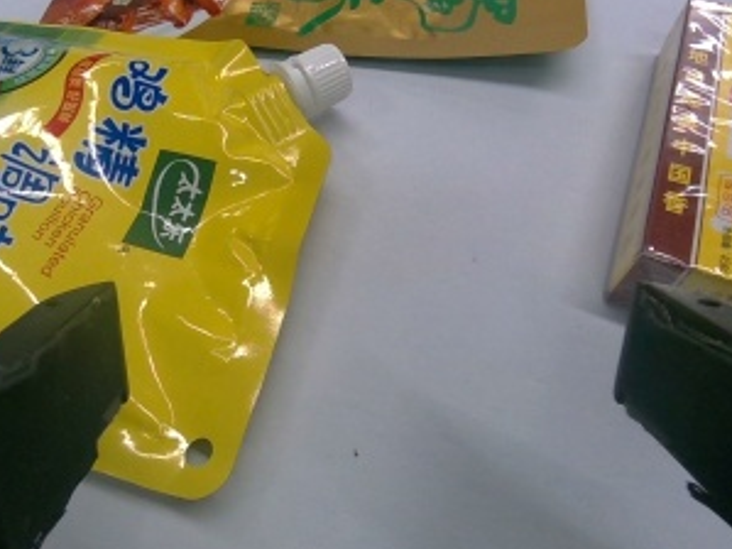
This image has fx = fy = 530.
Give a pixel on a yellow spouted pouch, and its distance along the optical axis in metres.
<50, 187>, 0.149 m
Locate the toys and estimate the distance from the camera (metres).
I don't see any toys in this image.
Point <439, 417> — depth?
About 0.143 m
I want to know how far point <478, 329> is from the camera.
About 0.157 m
